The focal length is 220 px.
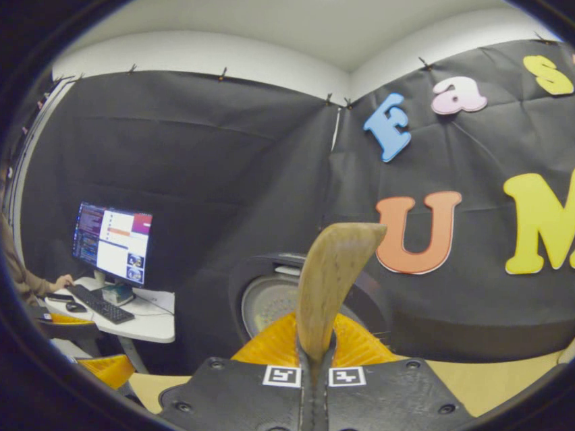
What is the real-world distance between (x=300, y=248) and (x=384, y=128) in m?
0.769

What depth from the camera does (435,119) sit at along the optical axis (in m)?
0.646

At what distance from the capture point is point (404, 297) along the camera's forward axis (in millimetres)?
638

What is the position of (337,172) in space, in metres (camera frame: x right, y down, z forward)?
(0.252, -0.257, 1.109)

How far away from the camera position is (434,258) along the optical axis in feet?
1.904

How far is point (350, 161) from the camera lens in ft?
3.481

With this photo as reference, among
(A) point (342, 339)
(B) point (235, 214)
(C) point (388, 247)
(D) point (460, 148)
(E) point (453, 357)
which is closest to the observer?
(A) point (342, 339)

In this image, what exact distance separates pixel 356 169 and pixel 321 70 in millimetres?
1168

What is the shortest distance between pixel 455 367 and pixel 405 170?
816mm

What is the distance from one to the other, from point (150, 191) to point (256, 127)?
24.08 inches

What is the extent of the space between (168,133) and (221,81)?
0.433 meters

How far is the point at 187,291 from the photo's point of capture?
87.3 cm

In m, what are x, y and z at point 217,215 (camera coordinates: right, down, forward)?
(-0.308, -0.004, 0.947)

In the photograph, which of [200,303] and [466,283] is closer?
[466,283]

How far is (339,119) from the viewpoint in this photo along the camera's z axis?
4.009 ft

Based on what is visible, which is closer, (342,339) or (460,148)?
(342,339)

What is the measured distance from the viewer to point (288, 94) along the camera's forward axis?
109.6cm

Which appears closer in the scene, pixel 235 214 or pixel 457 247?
pixel 457 247

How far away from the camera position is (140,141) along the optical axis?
791 millimetres

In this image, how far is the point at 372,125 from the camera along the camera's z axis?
97.7 cm

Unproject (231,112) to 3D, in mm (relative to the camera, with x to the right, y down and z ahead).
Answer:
(-287, -575, 971)

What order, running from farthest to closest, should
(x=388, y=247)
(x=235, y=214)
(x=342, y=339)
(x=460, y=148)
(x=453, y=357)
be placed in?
(x=235, y=214) → (x=388, y=247) → (x=460, y=148) → (x=453, y=357) → (x=342, y=339)

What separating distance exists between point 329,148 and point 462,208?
833 millimetres
